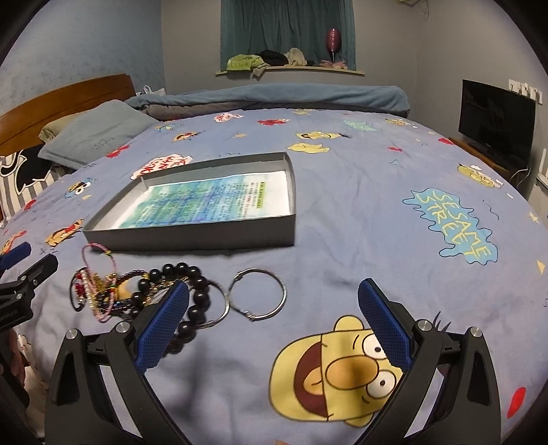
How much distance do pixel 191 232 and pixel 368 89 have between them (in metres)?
1.267

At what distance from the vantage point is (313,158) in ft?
1.302

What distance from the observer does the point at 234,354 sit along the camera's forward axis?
0.125 m

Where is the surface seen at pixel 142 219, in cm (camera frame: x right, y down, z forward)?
(-19.6, -0.7, 27.8)

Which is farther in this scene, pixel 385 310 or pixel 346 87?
pixel 346 87

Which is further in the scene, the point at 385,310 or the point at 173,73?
the point at 173,73

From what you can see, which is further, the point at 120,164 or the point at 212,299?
the point at 120,164

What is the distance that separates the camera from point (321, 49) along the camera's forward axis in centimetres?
198.5

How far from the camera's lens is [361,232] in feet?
0.698

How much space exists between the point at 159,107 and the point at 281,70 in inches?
56.02

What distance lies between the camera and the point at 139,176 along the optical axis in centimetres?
35.3

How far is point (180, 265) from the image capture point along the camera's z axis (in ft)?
0.598

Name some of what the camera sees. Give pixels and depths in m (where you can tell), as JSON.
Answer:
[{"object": "outer metal hoop", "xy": [258, 299]}, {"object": "blue-green printed sheet", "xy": [209, 202], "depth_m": 0.297}, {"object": "black bead bracelet", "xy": [201, 299]}, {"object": "shallow grey box", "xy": [192, 236], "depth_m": 0.199}]

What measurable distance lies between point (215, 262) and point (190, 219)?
0.096m

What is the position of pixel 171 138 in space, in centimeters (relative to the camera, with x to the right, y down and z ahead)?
(-38.9, -33.6, 70.7)

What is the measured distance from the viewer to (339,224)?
0.226m

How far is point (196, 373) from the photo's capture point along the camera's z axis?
0.116 meters

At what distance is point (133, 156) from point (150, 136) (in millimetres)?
264
